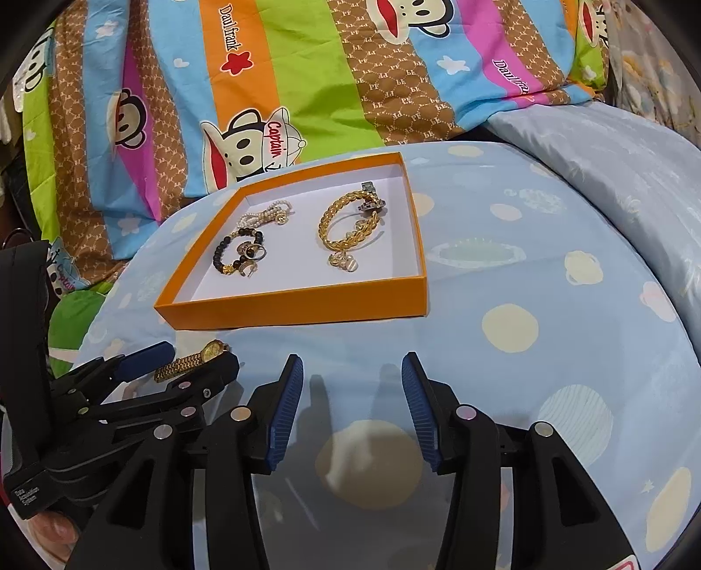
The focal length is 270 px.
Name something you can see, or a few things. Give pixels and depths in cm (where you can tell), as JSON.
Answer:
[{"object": "pale blue quilt", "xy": [614, 158]}, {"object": "box", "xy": [298, 307], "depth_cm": 16.1}, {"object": "watch", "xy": [193, 361]}]

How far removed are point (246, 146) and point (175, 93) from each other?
9.90 inches

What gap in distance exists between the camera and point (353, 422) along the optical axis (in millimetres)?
125

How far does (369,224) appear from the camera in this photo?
0.225 meters

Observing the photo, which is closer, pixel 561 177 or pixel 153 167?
pixel 561 177

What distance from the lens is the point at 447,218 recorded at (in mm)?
220

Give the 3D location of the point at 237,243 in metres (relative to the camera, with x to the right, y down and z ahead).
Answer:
(-0.125, -0.057, 0.275)

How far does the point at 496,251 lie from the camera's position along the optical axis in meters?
0.180

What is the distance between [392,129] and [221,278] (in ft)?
1.264

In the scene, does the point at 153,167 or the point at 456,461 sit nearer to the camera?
the point at 456,461

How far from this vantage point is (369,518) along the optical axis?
0.091 m

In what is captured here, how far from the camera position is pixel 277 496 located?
0.104 m

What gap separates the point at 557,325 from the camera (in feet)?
0.421

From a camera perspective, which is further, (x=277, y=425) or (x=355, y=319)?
(x=355, y=319)

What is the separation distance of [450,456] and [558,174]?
1.127 ft

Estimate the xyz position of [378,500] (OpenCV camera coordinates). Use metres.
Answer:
(0.012, 0.092, 0.096)

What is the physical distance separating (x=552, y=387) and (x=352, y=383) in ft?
0.359

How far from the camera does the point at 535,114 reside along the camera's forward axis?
30.7 centimetres
